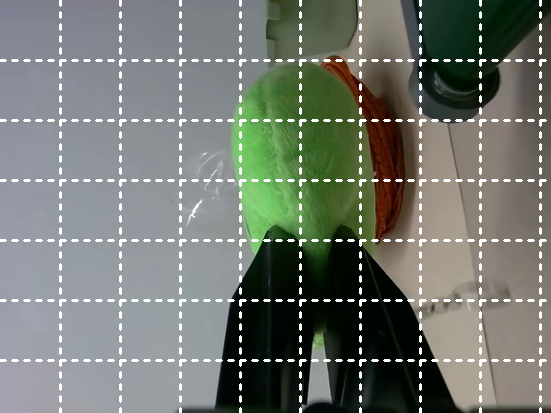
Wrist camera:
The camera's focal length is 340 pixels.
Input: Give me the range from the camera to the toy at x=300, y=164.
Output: 3.0 in
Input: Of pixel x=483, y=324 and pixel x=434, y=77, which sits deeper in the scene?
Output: pixel x=483, y=324
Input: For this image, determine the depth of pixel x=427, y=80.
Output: 6.2 in
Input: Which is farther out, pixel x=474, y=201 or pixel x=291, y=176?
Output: pixel x=474, y=201
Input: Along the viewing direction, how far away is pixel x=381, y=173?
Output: 13.2 in
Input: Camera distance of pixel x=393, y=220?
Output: 14.0 in
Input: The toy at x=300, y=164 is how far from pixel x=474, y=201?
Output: 8.2 in
